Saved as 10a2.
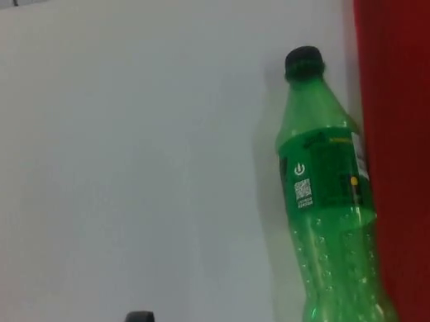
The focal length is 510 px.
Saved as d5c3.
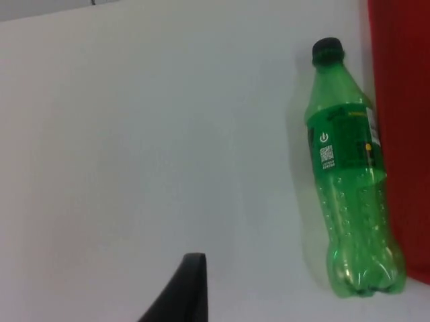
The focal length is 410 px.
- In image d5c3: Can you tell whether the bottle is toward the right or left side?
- Right.
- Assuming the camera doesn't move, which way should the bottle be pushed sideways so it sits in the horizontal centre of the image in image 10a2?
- Left.
